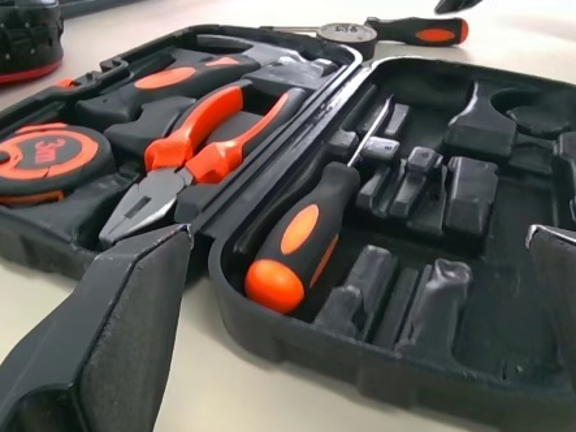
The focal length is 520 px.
what depth is the spot at (496, 94) at Answer: ~303 millimeters
What distance separates the spot at (440, 362) from the camera? Answer: ~145 millimeters
The spot at (362, 228) or the spot at (449, 376): which one is farther away from the camera? Answer: the spot at (362, 228)
Estimate the distance from the camera to the spot at (243, 245). Answer: ~192 millimeters
